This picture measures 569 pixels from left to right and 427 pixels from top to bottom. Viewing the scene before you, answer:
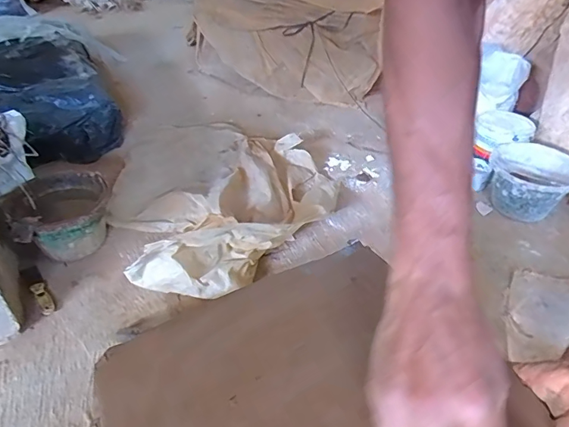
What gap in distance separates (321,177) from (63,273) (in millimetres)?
808

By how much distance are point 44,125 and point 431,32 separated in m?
1.42

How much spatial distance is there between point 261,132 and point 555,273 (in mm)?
1120

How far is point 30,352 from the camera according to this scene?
915 millimetres

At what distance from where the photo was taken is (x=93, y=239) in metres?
1.12

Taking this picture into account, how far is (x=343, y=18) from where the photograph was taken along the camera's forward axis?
68.32 inches

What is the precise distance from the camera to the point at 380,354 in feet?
1.01

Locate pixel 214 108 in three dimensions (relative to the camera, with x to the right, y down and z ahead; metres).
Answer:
(-0.305, -0.457, 1.852)

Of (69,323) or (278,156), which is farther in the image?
(278,156)

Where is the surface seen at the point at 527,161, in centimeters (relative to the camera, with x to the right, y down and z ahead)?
(74.4, -16.0, 130.1)

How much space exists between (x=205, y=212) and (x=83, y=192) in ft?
1.16

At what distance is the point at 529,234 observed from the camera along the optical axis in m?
1.20

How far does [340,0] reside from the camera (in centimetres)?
172.2

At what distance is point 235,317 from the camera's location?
1.326 feet

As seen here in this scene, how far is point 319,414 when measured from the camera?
13.24 inches

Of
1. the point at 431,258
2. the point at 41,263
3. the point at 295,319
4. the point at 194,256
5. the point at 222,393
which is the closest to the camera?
the point at 431,258

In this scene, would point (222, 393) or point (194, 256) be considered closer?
point (222, 393)

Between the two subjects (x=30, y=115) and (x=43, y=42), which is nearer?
(x=30, y=115)

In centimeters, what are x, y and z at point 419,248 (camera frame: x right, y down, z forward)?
(9.8, 2.6, 31.0)

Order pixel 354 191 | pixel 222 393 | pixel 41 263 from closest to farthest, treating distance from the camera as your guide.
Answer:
1. pixel 222 393
2. pixel 41 263
3. pixel 354 191

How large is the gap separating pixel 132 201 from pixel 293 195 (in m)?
0.50

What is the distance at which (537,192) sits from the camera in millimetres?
1164

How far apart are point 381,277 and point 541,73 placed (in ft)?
5.23
